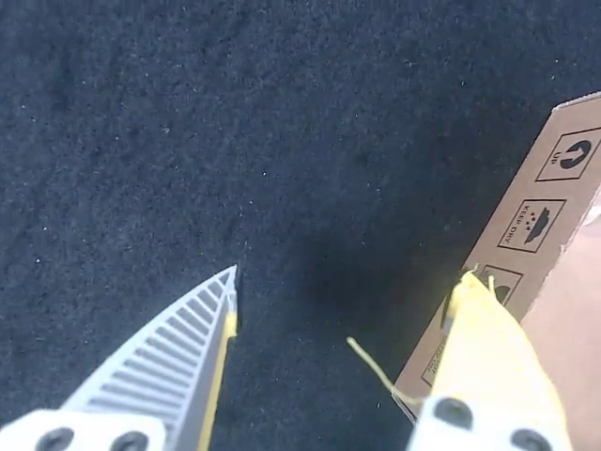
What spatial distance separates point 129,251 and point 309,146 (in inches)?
3.22

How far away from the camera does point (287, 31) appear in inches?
6.63

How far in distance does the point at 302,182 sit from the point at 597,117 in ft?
0.366

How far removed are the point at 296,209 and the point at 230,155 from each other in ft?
0.111

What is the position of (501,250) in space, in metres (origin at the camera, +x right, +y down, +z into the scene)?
(0.083, 0.012, 0.167)

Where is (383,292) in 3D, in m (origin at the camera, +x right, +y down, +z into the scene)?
(0.040, 0.031, 0.182)

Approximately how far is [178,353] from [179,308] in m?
0.016

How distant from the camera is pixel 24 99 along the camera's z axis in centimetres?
15.6

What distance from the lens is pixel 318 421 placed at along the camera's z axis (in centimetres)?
18.3

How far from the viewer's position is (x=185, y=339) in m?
0.095

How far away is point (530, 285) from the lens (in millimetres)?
144

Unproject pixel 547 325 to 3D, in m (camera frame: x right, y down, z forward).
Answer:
(0.118, 0.048, 0.195)

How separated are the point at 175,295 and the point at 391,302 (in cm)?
9.0

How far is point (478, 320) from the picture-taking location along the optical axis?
0.350 feet

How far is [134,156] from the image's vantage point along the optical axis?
16.3cm

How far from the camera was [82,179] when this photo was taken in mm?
161

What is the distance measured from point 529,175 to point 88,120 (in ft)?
0.577

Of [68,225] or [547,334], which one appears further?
[547,334]

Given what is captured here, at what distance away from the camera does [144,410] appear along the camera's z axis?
3.03 inches
